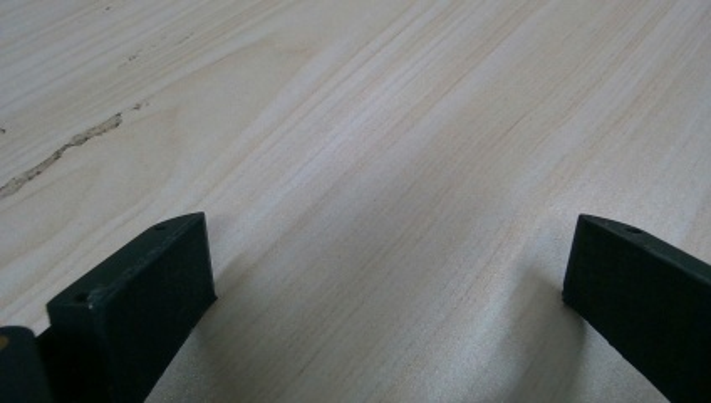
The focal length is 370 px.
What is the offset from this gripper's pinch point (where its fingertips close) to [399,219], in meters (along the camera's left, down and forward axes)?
(-0.004, -0.002, -0.006)

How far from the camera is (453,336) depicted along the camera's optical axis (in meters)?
0.094

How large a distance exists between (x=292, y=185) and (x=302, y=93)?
0.037m

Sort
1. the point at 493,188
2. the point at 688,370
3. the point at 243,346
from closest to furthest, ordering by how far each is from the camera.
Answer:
the point at 688,370 < the point at 243,346 < the point at 493,188

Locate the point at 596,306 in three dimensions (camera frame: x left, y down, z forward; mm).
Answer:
(-52, 23, 79)

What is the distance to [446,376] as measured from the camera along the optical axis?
89mm

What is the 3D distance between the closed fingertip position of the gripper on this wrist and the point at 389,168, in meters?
0.018

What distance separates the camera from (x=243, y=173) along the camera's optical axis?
114mm

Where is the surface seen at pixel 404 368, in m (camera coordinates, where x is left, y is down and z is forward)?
(-0.012, 0.041, 0.090)

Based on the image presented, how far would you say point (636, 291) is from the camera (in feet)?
0.228

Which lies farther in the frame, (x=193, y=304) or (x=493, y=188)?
(x=493, y=188)

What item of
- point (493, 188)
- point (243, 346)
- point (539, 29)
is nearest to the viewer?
point (243, 346)

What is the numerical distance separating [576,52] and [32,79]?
203 mm

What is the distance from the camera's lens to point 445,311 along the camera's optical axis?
3.79 inches

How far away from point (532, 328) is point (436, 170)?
0.052m

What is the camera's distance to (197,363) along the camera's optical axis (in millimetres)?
90

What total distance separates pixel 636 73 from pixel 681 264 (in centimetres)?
10.4

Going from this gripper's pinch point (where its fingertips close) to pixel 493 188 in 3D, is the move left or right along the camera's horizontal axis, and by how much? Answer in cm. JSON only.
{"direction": "right", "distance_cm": 3.3}

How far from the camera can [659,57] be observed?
138mm

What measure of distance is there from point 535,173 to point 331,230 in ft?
0.221

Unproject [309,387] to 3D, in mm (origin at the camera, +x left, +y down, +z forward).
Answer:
(11, 45, 88)

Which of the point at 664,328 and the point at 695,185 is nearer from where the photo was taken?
the point at 664,328

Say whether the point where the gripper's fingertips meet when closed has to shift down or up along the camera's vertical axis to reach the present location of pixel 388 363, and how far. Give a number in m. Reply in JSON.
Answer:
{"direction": "down", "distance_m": 0.033}

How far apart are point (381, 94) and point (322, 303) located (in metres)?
0.074

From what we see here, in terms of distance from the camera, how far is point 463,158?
0.117 meters

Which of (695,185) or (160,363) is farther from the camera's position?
(695,185)

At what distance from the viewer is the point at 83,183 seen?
0.370ft
